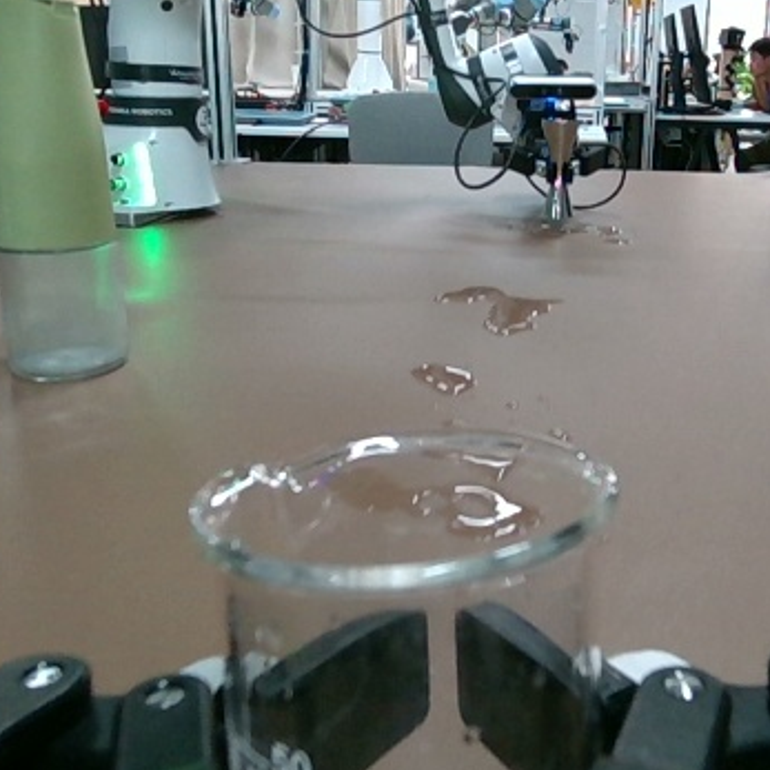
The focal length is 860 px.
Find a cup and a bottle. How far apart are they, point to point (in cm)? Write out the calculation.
Cup: pixel (418, 662), depth ~ 9.7 cm
Bottle: pixel (43, 140), depth ~ 50.5 cm
Gap across the image ~ 29.3 cm
Depth gap = 50.5 - 9.7 = 40.8 cm
Straight-line distance = sqrt(gap across the image**2 + depth gap**2) = sqrt(29.3**2 + 40.8**2) = 50.2 cm
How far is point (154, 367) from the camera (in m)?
0.57
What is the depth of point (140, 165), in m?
1.05
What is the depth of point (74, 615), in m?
0.31
